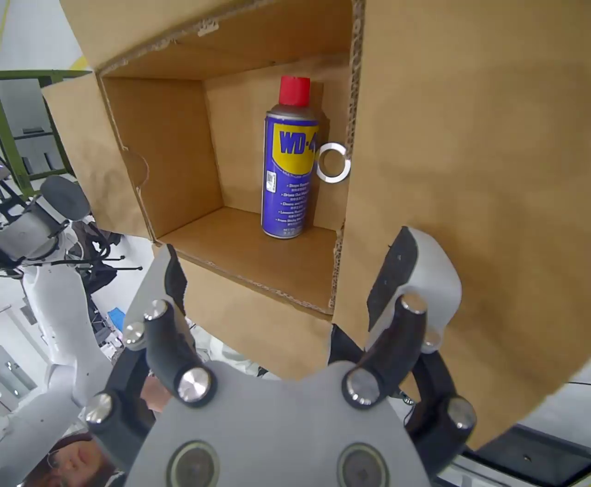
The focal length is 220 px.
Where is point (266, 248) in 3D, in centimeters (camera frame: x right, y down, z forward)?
(-2.8, 2.1, 30.6)

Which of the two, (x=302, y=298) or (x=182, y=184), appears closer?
(x=302, y=298)

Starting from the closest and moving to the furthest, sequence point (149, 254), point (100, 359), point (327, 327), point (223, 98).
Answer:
1. point (327, 327)
2. point (223, 98)
3. point (100, 359)
4. point (149, 254)

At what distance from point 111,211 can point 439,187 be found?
0.423 metres

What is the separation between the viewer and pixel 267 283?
0.247 m

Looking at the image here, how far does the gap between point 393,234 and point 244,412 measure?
0.367ft

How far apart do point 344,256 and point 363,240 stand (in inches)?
0.82

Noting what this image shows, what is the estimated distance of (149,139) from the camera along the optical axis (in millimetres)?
303

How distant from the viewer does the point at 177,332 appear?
0.243ft

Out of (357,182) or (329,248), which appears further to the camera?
(329,248)

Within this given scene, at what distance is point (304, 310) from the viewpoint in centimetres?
21.8

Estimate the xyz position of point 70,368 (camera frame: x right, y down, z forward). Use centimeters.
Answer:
(-43.1, 27.2, 40.6)

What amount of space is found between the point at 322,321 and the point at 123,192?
32.2cm

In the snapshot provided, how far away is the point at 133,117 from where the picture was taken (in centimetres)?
27.9

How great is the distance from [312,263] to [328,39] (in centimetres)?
22.9

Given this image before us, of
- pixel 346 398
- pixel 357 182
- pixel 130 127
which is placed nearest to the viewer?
pixel 346 398

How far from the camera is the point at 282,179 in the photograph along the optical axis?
0.886ft

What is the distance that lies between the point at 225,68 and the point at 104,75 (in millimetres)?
139

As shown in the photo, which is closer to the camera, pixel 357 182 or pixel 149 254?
pixel 357 182

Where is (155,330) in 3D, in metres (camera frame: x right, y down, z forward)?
(-0.043, 0.032, 0.071)

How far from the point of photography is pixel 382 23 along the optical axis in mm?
90

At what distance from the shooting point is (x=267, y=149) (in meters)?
0.263

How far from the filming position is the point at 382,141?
0.111 meters
